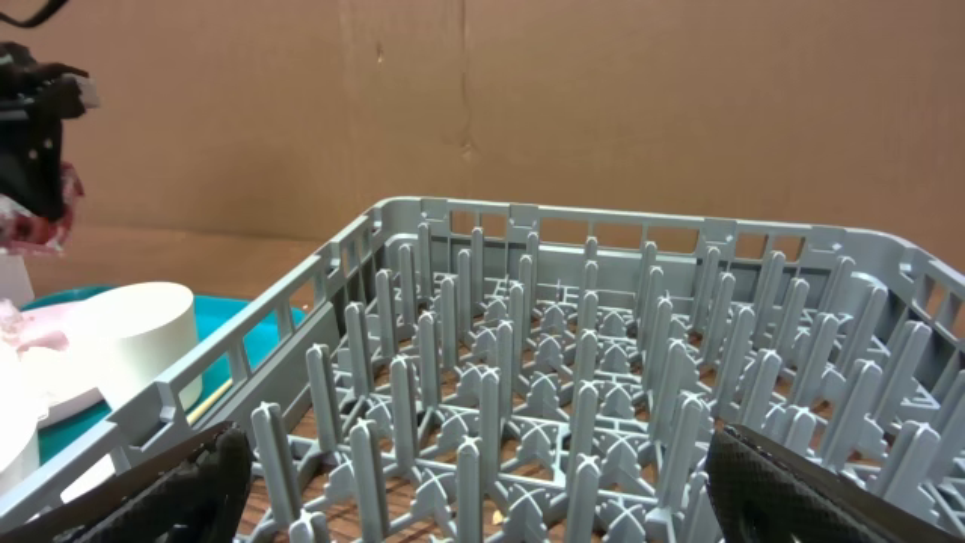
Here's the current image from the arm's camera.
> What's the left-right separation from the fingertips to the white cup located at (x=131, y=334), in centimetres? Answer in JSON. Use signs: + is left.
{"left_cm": 21.9}
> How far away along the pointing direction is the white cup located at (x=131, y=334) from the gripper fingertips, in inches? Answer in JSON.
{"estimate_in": 7.4}
